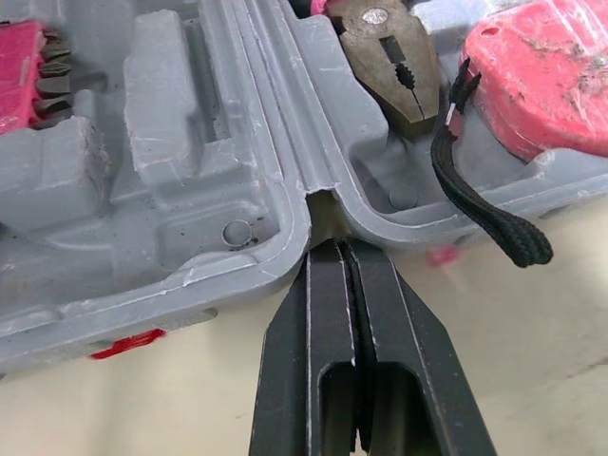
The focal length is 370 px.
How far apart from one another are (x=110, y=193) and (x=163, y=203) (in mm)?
17

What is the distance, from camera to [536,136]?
0.095 metres

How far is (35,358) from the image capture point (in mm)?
80

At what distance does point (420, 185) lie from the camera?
0.351 ft

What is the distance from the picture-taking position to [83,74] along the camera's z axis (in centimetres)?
13.1

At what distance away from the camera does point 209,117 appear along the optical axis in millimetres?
117

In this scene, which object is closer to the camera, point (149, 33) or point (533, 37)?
point (533, 37)

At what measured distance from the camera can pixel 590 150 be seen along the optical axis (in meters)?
0.089

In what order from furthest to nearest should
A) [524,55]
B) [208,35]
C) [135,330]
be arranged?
[208,35] > [524,55] > [135,330]

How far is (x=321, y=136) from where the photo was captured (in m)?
0.099

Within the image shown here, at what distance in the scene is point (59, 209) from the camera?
0.102 m

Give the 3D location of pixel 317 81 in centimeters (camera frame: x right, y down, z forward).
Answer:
(0.4, -4.3, 11.0)

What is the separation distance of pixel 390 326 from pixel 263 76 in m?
0.083

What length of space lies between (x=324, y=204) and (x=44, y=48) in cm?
11.3

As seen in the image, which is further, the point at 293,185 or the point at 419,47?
the point at 419,47

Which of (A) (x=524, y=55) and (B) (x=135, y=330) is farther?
(A) (x=524, y=55)

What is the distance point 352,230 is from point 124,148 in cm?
7.7

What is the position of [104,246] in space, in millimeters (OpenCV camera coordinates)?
(-55, 6, 102)

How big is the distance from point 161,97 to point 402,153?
0.074m

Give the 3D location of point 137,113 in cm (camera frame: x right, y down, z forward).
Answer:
(-4.9, -3.3, 10.9)

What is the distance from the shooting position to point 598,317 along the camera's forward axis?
4.08 inches

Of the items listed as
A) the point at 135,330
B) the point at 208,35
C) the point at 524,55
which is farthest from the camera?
the point at 208,35

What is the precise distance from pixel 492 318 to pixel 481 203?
0.046 metres
